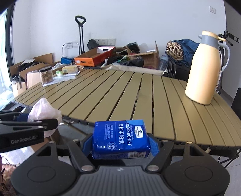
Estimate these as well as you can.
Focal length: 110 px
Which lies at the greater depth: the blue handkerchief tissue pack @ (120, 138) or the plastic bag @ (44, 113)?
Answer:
the plastic bag
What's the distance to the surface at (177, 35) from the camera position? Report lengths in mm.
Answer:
905 mm
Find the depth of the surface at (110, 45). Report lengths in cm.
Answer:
116.1 cm
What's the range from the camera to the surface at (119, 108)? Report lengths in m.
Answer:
0.343 m
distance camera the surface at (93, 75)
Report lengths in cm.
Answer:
65.0 cm
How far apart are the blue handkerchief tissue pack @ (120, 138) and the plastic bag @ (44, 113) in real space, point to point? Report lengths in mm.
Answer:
128 mm
